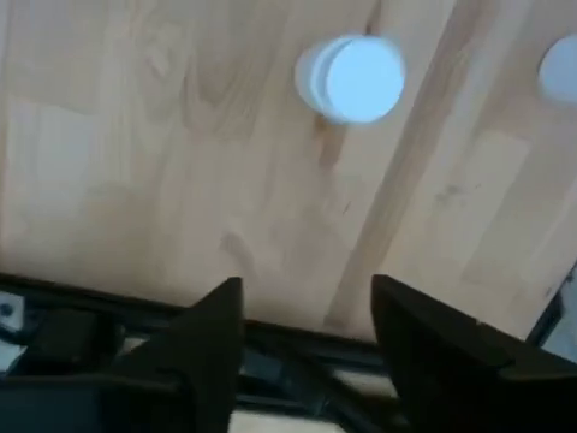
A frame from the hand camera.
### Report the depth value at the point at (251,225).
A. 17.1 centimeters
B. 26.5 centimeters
B.

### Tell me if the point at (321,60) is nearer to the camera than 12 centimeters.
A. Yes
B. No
B.

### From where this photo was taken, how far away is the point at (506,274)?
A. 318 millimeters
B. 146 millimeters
A.

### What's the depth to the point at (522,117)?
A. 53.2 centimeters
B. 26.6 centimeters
B.

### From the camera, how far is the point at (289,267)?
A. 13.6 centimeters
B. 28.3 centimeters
B.

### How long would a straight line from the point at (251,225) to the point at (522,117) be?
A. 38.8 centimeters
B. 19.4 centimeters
B.

